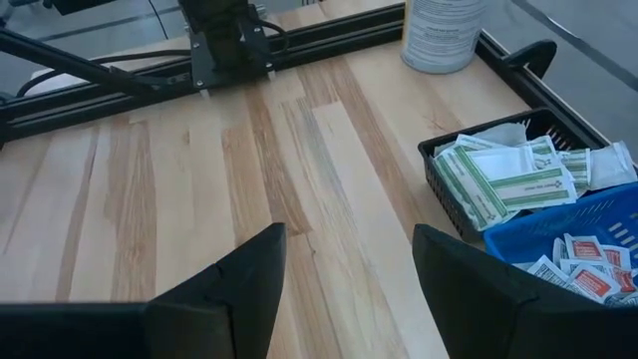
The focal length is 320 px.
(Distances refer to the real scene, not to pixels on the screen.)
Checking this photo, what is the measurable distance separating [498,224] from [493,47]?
1.069 ft

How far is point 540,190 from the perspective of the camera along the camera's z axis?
0.923ft

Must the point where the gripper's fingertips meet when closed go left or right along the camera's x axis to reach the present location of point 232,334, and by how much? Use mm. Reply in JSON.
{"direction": "left", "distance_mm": 27}

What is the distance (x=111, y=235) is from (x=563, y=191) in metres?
0.461

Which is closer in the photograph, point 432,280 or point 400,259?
point 432,280

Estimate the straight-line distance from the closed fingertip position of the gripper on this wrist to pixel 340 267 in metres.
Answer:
0.223

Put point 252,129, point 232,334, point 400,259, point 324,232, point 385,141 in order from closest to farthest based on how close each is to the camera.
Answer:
point 232,334, point 400,259, point 324,232, point 385,141, point 252,129

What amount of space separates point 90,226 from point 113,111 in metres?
0.201

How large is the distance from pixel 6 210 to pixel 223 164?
278 millimetres

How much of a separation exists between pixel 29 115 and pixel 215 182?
0.353 metres

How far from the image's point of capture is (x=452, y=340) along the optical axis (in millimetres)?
82

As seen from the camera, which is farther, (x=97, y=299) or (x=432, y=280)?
(x=97, y=299)

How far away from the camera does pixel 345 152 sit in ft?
1.334

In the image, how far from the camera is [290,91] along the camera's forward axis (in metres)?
0.485

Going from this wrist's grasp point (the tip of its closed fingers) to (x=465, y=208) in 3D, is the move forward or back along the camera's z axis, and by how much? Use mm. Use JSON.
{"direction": "forward", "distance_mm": 173}

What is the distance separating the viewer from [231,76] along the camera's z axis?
0.481m

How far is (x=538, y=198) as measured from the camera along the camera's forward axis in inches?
11.03

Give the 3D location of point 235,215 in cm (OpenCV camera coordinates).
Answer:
(-9.5, 3.9, 36.8)

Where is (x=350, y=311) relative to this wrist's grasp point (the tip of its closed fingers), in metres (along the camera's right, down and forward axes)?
(0.018, 0.102, 0.188)

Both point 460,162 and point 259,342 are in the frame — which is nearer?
point 259,342

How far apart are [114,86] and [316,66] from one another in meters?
0.299

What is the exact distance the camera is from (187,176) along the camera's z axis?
1.341 feet

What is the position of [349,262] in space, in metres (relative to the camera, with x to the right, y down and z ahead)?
(0.030, 0.082, 0.324)

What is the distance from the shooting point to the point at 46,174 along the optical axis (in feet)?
1.427

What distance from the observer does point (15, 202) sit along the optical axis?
41.0 cm

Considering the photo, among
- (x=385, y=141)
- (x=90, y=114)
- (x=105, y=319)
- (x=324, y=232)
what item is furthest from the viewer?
(x=90, y=114)

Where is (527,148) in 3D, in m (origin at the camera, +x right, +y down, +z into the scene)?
(0.195, -0.031, 0.300)
